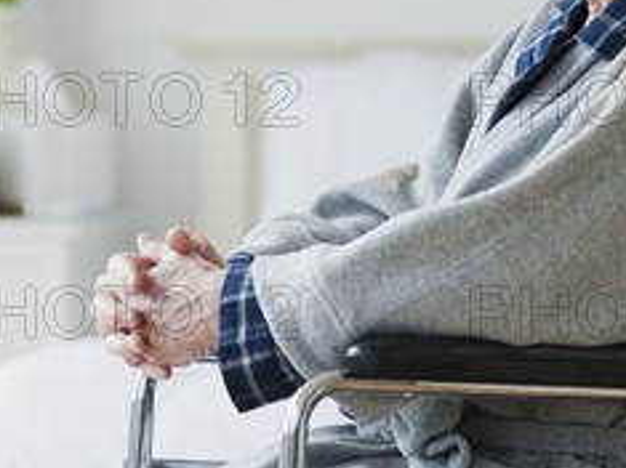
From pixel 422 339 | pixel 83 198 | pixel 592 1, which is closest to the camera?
pixel 422 339

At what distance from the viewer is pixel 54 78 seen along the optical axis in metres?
3.54

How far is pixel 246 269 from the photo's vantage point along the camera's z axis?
1546mm

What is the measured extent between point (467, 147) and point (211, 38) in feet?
5.89

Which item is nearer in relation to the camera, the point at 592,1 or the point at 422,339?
the point at 422,339

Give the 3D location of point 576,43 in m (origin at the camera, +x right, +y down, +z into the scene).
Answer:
(0.21, -0.15, 1.66)

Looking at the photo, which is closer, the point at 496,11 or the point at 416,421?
the point at 416,421

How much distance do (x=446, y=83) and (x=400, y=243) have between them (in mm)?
1839

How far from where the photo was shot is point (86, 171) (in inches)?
134

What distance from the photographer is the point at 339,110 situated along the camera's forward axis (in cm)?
335

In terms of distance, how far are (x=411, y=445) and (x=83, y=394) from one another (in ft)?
2.88

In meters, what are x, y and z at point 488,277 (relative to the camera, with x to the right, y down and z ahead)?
(0.12, 0.03, 1.44)

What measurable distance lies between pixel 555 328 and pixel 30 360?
4.30 feet

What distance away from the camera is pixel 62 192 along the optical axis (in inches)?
133

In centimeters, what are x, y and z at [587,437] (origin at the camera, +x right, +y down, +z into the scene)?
(20, 15, 152)

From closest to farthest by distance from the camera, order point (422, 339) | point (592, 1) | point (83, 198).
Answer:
point (422, 339), point (592, 1), point (83, 198)

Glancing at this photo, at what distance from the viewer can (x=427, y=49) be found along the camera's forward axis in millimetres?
3532

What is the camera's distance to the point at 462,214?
1451 mm

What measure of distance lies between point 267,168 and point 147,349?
1877 millimetres

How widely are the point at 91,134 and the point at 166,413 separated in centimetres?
121

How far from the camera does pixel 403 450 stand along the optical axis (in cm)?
155

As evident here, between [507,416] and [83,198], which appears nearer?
[507,416]

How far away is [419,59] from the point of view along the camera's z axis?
3363mm
